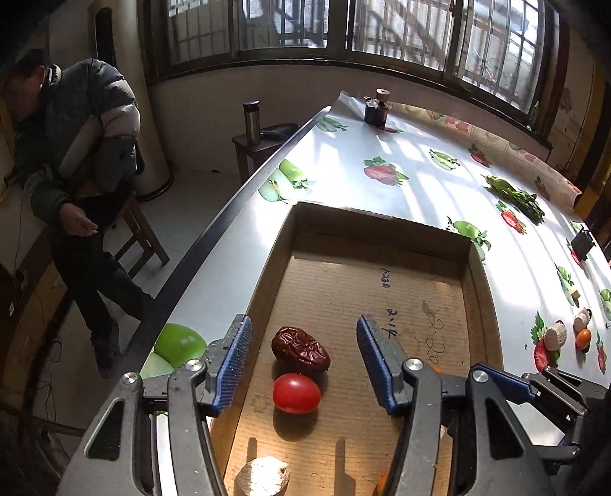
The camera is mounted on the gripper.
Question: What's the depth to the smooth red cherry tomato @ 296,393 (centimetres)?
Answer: Maybe 13.2cm.

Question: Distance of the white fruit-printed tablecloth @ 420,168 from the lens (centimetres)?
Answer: Estimated at 36.8cm.

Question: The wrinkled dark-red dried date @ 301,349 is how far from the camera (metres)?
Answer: 0.154m from the camera.

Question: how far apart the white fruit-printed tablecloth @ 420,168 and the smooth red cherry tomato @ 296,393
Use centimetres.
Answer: It's about 40.5cm.

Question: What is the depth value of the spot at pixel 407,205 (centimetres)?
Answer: 29.6cm, roughly.

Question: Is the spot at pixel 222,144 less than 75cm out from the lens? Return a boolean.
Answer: False

